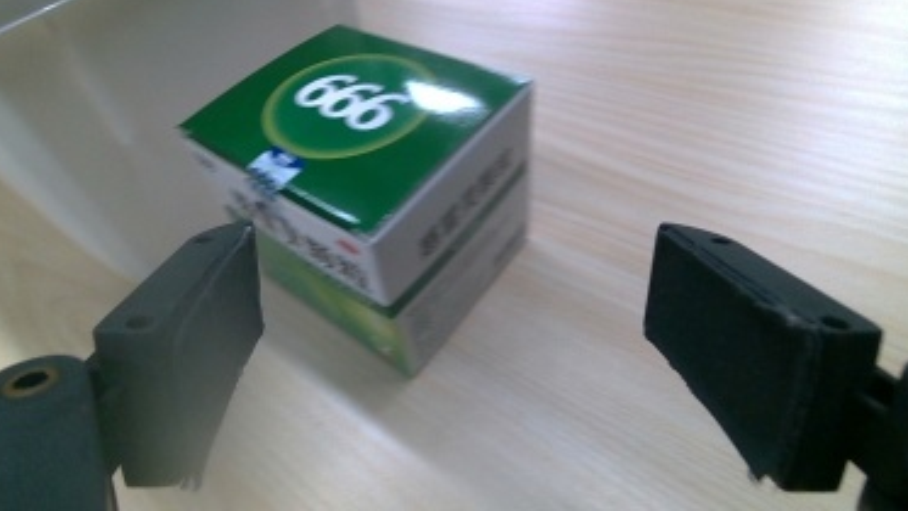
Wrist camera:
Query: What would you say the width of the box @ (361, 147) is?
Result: roughly 110 millimetres
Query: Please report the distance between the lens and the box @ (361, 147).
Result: roughly 148 millimetres
